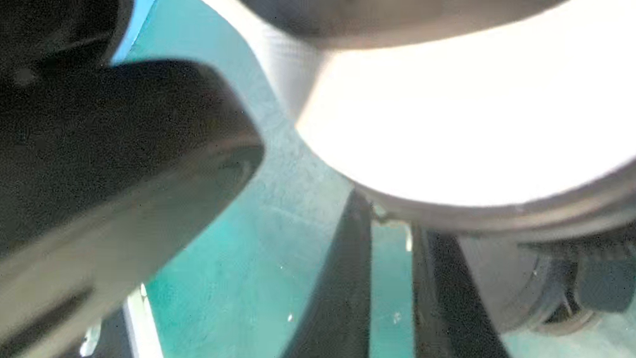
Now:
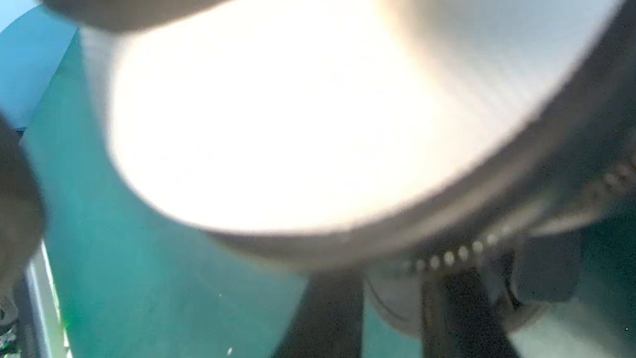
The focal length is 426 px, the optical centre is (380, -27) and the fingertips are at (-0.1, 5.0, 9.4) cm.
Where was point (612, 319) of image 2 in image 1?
out of view
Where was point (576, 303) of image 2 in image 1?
[625, 316]
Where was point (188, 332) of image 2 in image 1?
[253, 295]
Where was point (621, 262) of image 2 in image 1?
out of view
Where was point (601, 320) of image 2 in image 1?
out of view
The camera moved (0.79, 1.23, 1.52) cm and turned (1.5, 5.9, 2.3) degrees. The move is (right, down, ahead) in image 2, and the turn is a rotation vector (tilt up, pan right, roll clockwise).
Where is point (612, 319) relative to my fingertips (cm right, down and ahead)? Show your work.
Same point in image 1: out of view, so can't triangulate
Depth ≈ 12.8 cm
Right of the camera ≈ 7.0 cm
Down from the camera ≈ 9.8 cm
From the fingertips = (right, down, depth) − fingertips = (7.0, 9.8, 12.8) − (-0.1, 5.0, 9.4) = (7.1, 4.8, 3.4) cm
Would closing now pinch that exact spot? no
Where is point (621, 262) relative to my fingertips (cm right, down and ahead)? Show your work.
Same point in image 1: out of view, so can't triangulate
Depth ≈ 13.2 cm
Right of the camera ≈ 7.5 cm
Down from the camera ≈ 8.4 cm
From the fingertips = (right, down, depth) − fingertips = (7.5, 8.4, 13.2) − (-0.1, 5.0, 9.4) = (7.6, 3.4, 3.8) cm
Would closing now pinch that exact spot? no
